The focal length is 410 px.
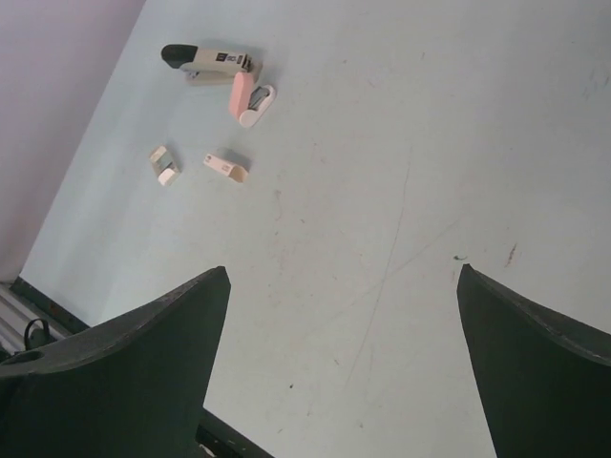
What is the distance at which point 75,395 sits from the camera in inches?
2.70

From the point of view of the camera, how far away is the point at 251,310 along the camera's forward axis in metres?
0.490

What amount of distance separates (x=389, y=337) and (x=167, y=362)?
0.322m

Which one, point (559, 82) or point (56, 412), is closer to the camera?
point (56, 412)

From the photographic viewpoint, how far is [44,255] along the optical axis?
2.518 feet

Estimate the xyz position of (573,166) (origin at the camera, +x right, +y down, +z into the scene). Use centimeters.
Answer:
(23.9, -5.6, 34.3)

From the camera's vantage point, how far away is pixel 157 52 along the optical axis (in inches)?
29.92

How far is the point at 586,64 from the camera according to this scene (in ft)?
1.180

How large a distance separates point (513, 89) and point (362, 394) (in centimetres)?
33.6

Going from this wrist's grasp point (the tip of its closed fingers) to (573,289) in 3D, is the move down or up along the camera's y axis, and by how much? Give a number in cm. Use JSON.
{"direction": "down", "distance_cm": 3.3}

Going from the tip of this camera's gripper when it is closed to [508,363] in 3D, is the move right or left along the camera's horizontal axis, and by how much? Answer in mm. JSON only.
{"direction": "right", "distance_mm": 38}

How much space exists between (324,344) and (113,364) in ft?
1.203

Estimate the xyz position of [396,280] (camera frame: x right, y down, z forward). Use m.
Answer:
(0.091, 0.051, 0.404)

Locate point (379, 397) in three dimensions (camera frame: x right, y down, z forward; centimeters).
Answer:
(7.0, 15.9, 38.3)

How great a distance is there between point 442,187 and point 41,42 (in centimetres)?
78.9

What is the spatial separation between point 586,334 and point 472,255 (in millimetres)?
306

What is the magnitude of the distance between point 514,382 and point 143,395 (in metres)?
0.085

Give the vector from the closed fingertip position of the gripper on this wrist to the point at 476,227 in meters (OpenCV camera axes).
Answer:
(0.149, -0.018, 0.227)

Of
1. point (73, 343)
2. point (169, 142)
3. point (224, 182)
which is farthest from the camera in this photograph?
point (169, 142)

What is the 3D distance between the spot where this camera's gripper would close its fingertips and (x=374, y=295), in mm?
275

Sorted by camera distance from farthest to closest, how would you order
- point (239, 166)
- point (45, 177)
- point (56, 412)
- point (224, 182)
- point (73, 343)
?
1. point (45, 177)
2. point (224, 182)
3. point (239, 166)
4. point (73, 343)
5. point (56, 412)

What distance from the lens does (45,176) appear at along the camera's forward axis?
85.6cm

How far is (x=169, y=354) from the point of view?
0.336ft

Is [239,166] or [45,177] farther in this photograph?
[45,177]

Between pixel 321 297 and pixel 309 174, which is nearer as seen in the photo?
pixel 321 297

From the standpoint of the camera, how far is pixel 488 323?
11.3 centimetres

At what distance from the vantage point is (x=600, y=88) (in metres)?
0.348
